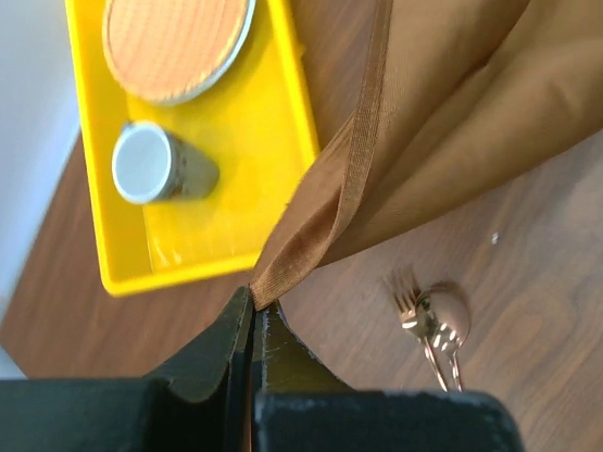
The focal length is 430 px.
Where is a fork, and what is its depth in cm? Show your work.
Pixel: (417, 318)
Endpoints: (401, 267), (436, 376)
Size in the image = sqrt((436 - 401)**2 + (376 - 267)**2) = 114 px
Actual size ~ 9.3 cm
Distance = focal length * actual size / size in the image = 430 * 9.3 / 114 = 35.1 cm
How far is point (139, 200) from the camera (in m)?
0.37
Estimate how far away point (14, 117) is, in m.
0.50
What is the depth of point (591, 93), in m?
0.23
